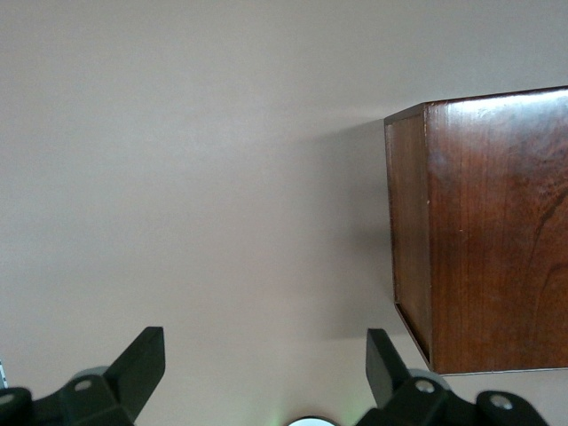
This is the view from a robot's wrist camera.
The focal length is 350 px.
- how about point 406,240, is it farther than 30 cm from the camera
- yes
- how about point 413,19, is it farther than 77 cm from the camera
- no
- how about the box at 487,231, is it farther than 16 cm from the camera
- yes
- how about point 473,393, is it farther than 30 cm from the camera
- yes
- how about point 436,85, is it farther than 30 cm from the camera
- yes
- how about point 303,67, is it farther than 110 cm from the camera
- no
